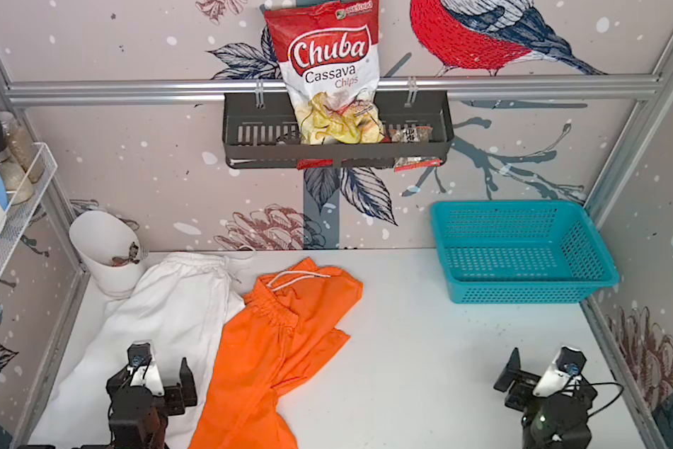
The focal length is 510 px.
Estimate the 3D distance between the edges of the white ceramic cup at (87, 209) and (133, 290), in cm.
19.7
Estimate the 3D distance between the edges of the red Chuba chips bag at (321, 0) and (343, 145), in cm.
22.2
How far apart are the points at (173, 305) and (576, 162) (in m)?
0.916
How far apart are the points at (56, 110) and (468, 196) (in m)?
0.902
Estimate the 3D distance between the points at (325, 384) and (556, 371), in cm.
42.0
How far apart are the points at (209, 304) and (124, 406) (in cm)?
36.2
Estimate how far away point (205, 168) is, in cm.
111.9
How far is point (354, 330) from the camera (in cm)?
109.3
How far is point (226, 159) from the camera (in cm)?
92.4
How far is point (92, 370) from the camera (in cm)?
96.9
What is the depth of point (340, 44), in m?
0.810
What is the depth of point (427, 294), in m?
1.156
